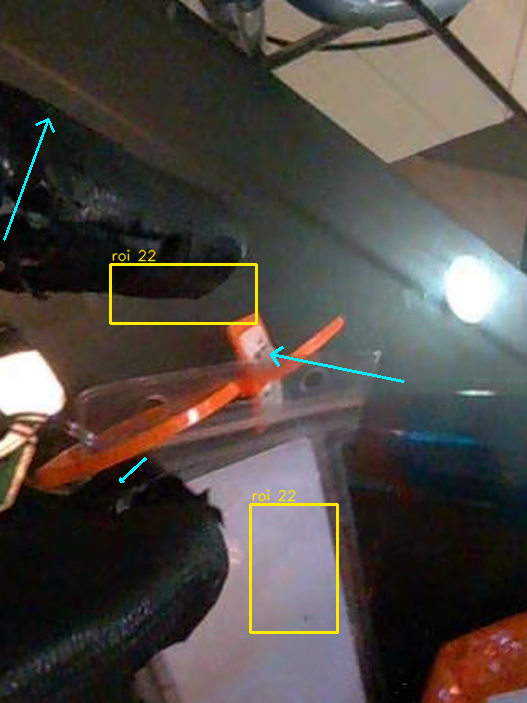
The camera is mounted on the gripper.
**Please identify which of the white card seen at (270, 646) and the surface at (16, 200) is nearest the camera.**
surface at (16, 200)

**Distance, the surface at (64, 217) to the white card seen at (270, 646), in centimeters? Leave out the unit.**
12.7

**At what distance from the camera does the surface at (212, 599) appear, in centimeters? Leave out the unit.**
8.8

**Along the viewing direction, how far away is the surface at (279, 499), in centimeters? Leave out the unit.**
15.5

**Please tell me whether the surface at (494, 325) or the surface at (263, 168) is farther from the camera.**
surface at (494, 325)

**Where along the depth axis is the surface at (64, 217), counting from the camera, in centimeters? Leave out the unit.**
6.3

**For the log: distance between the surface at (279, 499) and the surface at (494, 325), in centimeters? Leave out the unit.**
15.7

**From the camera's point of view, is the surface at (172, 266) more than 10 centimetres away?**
Nope

